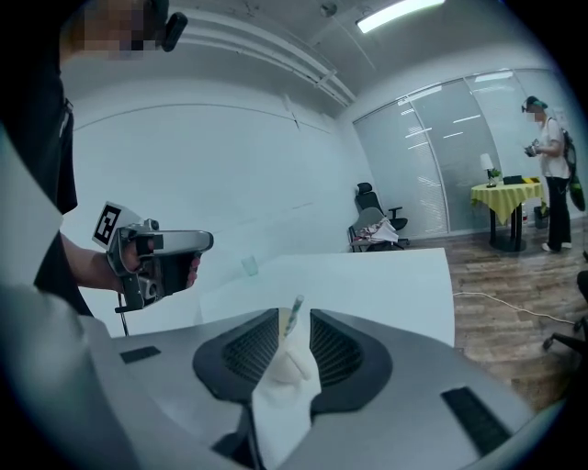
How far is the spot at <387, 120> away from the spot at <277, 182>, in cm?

Around 216.5 cm, point to point.

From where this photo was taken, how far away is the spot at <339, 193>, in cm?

I'd estimate 176.0 cm.

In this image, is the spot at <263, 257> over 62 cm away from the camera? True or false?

true

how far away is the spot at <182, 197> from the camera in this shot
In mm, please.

Roughly 680 mm from the viewpoint.

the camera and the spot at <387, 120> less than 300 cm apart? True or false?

true

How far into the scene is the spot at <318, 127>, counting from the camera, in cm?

Roughly 166.0 cm from the viewpoint.

